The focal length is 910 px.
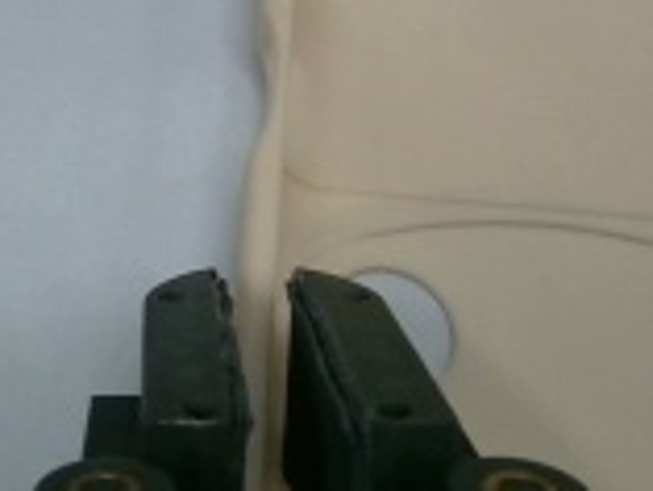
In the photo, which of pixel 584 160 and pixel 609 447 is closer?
pixel 609 447

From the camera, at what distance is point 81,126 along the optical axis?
0.13 metres

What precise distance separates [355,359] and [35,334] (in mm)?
51

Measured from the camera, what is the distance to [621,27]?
14.8 cm

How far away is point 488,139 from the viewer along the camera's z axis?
12.5 cm

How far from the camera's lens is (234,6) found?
0.14m

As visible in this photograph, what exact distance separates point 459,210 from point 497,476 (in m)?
0.05

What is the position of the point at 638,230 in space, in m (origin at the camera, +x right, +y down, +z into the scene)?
(0.044, -0.002, 0.139)

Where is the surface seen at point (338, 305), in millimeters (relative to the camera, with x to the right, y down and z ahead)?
(1, 6, 92)

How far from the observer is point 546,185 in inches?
5.25

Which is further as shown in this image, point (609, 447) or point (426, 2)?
point (426, 2)

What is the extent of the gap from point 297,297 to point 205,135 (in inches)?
1.38

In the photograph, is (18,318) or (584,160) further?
(584,160)

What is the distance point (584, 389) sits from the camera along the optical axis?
11.2cm

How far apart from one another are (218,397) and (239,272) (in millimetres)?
32

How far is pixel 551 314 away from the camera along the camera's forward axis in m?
0.12

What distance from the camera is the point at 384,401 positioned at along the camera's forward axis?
0.08 metres

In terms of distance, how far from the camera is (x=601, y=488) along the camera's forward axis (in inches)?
4.26

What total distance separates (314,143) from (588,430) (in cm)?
4.8

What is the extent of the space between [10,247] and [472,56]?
7.2 cm

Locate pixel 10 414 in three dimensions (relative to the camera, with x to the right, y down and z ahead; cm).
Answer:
(-4.0, 2.2, 11.0)
